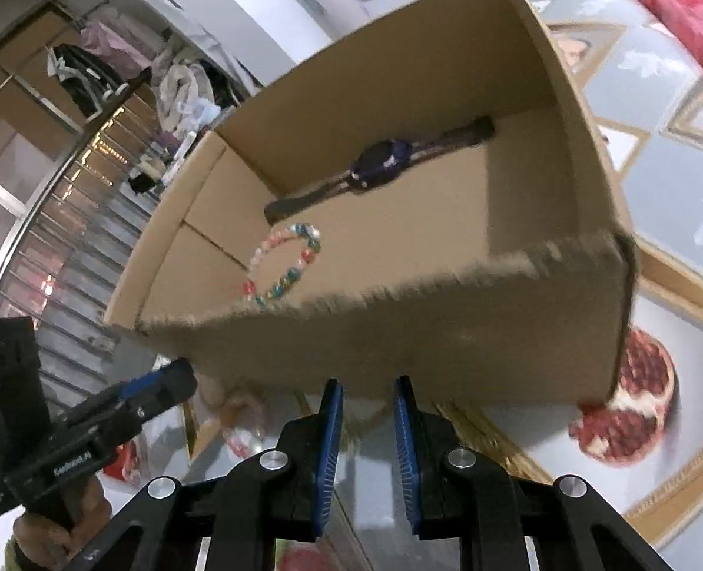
Input: Let me know the depth of the cut pomegranate at column 629, row 410.
Output: About 3.7 inches.
Input: Distance from the cut pomegranate at column 629, row 410 to point column 159, row 383?
Output: About 9.0 inches.
Input: Tell me if point column 673, row 392 is farther away than point column 159, row 383. Write 1 for yes and 0 for no.
Output: 0
Input: How far is point column 381, row 169 from where the picture was taken?
Output: About 10.6 inches.
Input: What is the depth value of point column 667, row 292?
Output: About 4.0 inches.
Input: Depth estimate for point column 241, row 40, please.
Output: About 53.0 inches.
Input: Camera-to-point column 295, row 86 range?
Output: About 10.1 inches.
Input: What distance is point column 582, row 49 from the camera at?
Output: About 7.1 inches.
